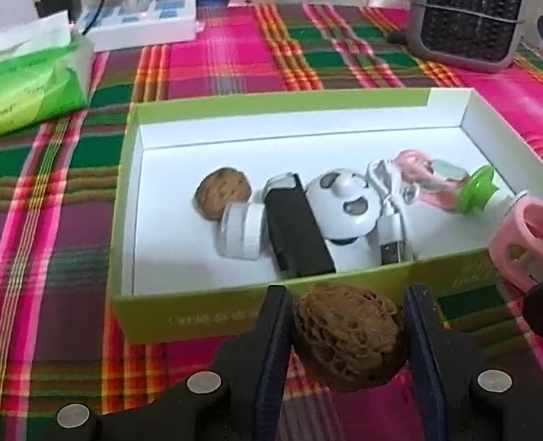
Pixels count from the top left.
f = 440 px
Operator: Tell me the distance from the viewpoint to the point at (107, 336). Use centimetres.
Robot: Estimated at 19.0 cm.
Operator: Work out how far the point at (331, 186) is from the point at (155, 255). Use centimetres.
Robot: Straight line: 9.9 cm.
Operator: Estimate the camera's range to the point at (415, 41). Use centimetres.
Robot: Maybe 39.8 cm.
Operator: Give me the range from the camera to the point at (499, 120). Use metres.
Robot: Close to 0.265 m.
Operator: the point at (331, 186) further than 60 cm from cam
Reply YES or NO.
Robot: NO
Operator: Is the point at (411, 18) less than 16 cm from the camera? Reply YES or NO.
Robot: NO
